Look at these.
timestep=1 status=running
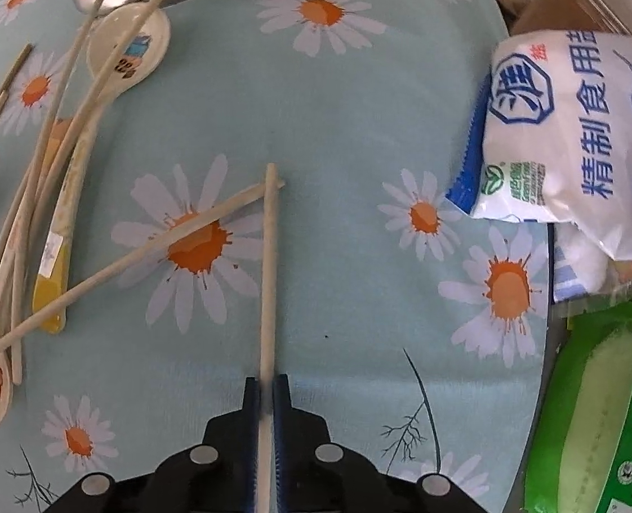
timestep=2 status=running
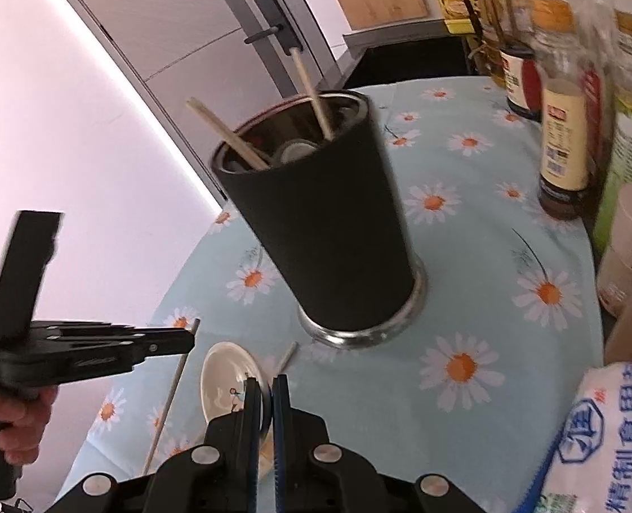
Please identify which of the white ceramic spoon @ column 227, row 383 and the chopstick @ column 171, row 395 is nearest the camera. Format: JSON {"result": "white ceramic spoon"}
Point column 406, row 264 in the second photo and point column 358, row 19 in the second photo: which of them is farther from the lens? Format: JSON {"result": "point column 358, row 19 in the second photo"}
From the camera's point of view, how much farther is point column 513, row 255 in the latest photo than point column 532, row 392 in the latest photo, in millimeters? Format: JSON {"result_mm": 81}
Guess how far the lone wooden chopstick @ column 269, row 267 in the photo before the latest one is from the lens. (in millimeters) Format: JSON {"result_mm": 103}
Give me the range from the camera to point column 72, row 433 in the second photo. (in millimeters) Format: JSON {"result_mm": 1117}
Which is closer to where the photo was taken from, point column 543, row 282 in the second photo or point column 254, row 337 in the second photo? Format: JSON {"result": "point column 543, row 282 in the second photo"}
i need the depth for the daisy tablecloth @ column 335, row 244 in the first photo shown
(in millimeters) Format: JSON {"result_mm": 109}
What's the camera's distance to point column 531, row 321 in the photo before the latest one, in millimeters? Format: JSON {"result_mm": 119}
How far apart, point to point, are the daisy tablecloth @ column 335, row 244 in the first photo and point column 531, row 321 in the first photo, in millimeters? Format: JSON {"result_mm": 87}
